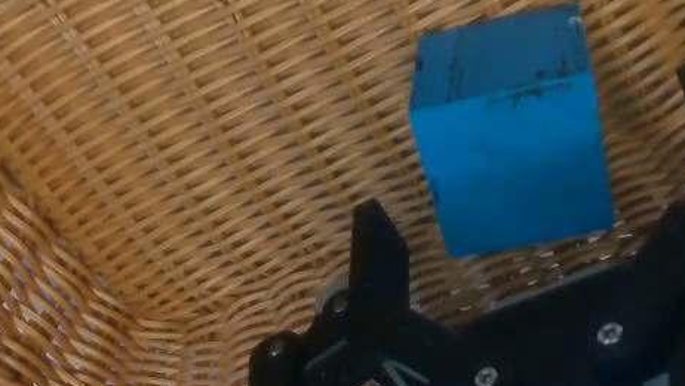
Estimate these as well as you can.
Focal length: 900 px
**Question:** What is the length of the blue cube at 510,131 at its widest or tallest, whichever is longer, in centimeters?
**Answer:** 7.0 cm

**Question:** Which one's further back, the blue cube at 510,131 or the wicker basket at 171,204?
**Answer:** the wicker basket

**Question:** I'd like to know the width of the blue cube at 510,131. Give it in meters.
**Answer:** 0.048 m

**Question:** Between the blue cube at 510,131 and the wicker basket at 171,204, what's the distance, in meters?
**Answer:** 0.139 m

